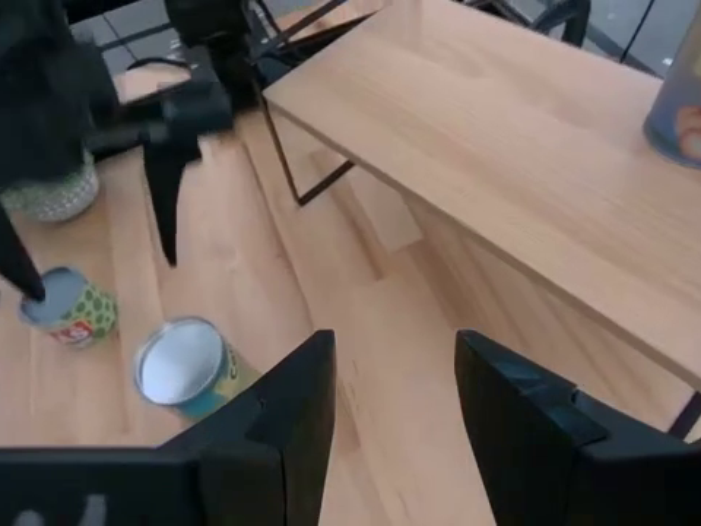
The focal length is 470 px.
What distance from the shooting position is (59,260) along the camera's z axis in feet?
1.79

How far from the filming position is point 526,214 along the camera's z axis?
30.1 cm

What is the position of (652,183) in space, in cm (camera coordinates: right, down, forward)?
(19.3, -5.1, 29.7)

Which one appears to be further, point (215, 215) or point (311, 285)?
point (215, 215)

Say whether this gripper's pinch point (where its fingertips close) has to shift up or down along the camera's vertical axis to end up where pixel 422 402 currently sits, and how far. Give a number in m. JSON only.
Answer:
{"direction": "down", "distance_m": 0.097}

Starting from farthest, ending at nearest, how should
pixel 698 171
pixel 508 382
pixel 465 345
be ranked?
pixel 698 171
pixel 465 345
pixel 508 382

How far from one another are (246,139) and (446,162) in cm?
35.2

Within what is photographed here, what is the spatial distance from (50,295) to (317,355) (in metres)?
0.46

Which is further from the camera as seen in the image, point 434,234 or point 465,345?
point 434,234

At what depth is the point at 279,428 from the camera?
0.203 ft

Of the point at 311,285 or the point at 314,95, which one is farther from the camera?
the point at 311,285

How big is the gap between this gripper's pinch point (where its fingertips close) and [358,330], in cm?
33.2

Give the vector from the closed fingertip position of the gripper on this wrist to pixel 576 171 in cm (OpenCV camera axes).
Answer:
(13.8, -8.0, 20.3)

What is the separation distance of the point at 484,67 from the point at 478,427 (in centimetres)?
36.1

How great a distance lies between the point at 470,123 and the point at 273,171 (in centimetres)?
28.3

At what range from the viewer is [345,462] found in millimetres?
377

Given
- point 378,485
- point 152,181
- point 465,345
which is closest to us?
point 465,345

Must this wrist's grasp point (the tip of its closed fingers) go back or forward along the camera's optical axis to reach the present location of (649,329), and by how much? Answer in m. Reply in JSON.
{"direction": "forward", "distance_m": 0.139}

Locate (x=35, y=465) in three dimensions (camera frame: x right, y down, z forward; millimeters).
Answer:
(-23, 15, 35)

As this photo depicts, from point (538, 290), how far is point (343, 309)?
0.594 feet

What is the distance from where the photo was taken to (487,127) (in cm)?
34.7

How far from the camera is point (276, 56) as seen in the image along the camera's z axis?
64.7cm

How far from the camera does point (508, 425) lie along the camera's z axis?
7.7 centimetres

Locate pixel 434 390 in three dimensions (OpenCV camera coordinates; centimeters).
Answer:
(7.1, 10.8, 39.7)

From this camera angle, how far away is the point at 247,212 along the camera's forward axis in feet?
1.77

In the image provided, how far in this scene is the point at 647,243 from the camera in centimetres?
27.5

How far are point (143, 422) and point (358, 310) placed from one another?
0.22 m
